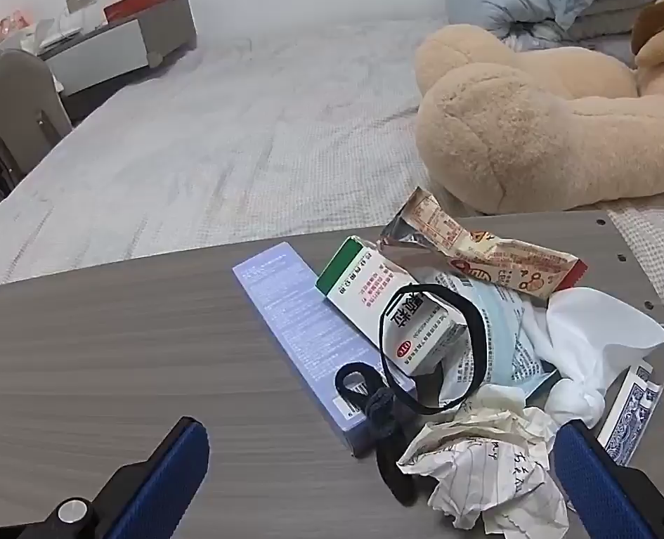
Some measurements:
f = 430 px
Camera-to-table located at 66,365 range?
~30.0 centimetres
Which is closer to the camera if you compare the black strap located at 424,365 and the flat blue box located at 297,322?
the black strap
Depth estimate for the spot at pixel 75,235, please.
~64.5 centimetres
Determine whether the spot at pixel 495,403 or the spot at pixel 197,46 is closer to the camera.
the spot at pixel 495,403
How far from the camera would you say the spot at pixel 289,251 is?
~30.0 centimetres
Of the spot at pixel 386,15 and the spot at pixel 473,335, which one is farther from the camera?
the spot at pixel 386,15
